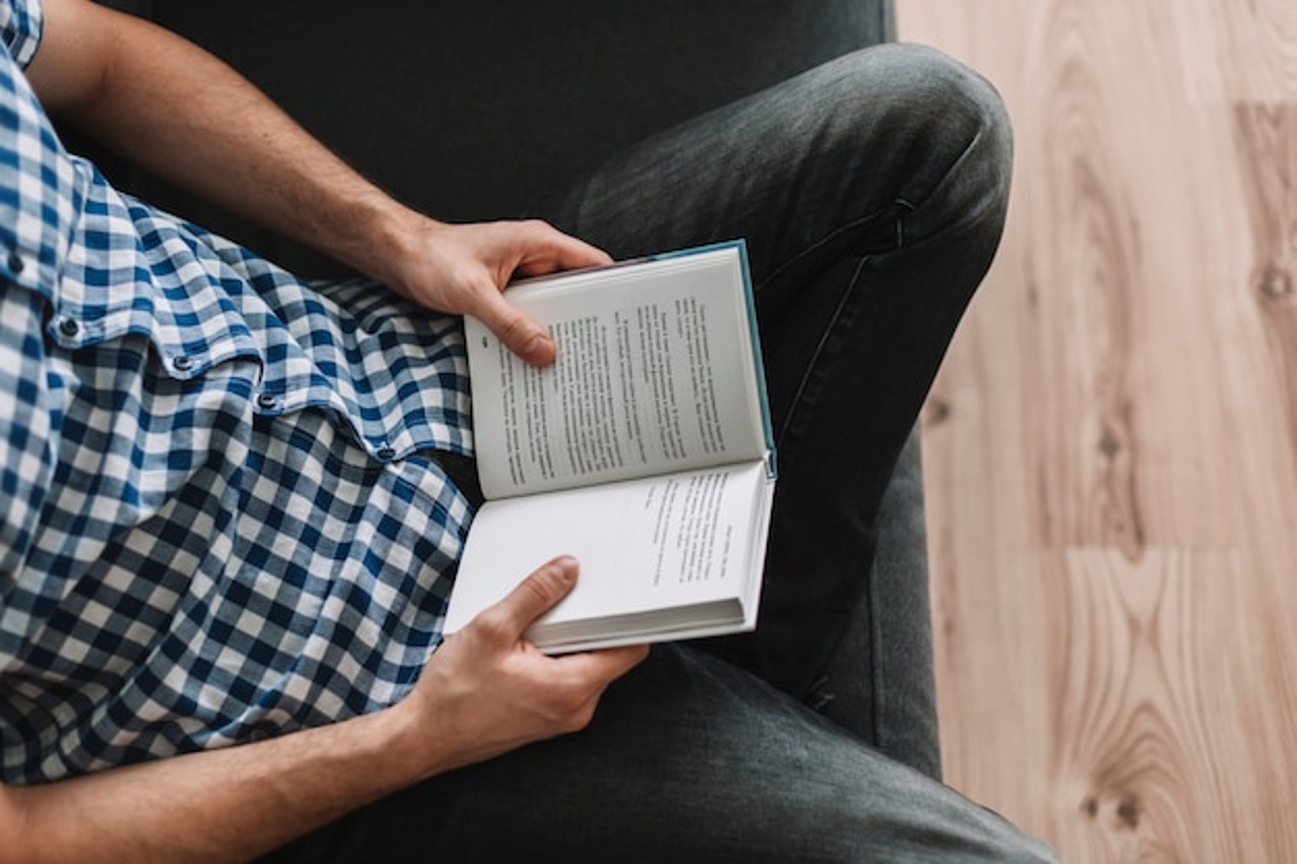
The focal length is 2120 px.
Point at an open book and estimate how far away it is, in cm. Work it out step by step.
Pixel: (624, 452)
Opposite edges: (595, 647), (657, 257)
Size in pixels = √((657 - 595)² + (647 - 257)²) = 395 px
Actual size ≈ 25.5 cm
Depth = focal length · actual size / size in pixels = 2120 · 25.5 / 395 = 136.9 cm
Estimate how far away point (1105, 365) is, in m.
1.801
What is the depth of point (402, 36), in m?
1.626
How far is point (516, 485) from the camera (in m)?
1.407
